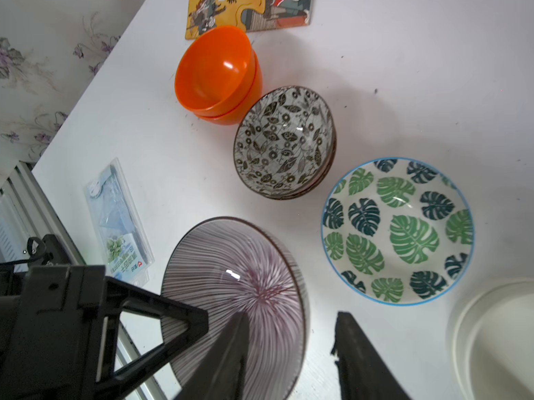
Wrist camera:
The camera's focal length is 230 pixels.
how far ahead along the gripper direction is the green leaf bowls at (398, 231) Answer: 13.8 centimetres
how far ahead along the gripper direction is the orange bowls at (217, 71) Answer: 30.3 centimetres
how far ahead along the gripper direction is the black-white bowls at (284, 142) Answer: 22.7 centimetres
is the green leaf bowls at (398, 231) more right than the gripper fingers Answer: Yes
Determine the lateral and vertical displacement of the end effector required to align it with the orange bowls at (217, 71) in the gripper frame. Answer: 10.4 centimetres left / 8.6 centimetres up
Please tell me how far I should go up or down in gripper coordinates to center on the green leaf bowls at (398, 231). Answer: 5.3 centimetres down
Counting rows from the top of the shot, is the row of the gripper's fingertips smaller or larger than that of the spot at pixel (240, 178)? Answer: Larger
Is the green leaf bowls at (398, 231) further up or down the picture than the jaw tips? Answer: Up
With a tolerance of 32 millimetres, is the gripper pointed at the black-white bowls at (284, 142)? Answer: Yes
